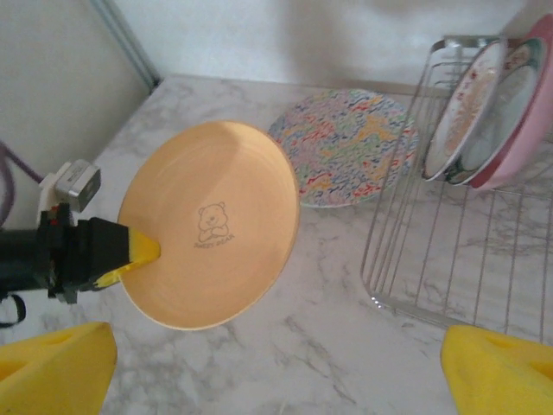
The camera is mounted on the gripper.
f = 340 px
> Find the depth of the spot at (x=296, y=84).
27.5 inches
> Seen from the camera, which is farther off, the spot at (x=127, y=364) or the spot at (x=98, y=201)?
the spot at (x=98, y=201)
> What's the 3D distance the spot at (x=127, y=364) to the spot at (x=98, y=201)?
13.2 inches
